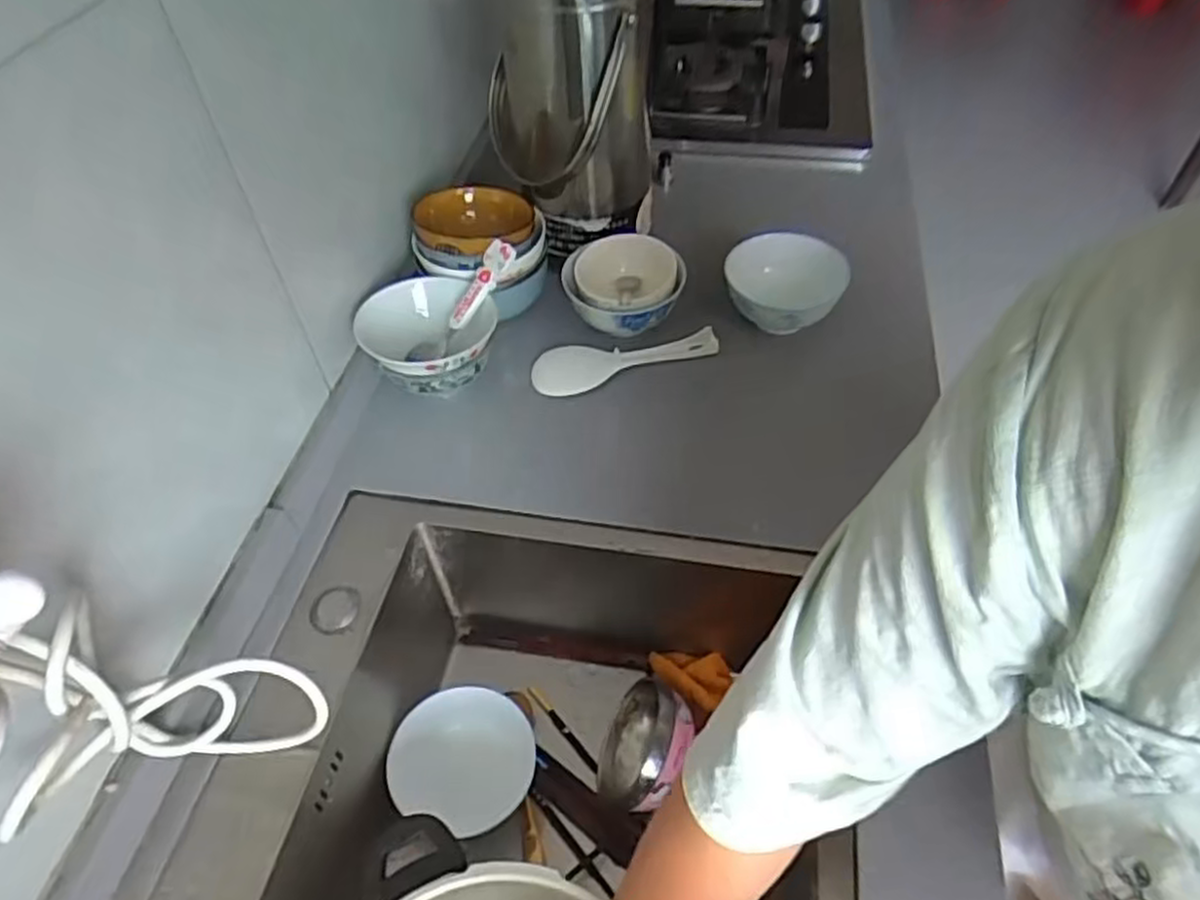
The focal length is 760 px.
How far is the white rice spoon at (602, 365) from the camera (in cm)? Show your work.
Edge pixels: (529, 376), (718, 351)
Real size parallel to the image plane ≈ 19.8 cm
Size in the image = √((718 − 529)² + (376 − 351)²) = 191 px
Distance from the camera = focal length × real size ÷ size in the image = 760 × 19.8 ÷ 191 = 78.8 cm
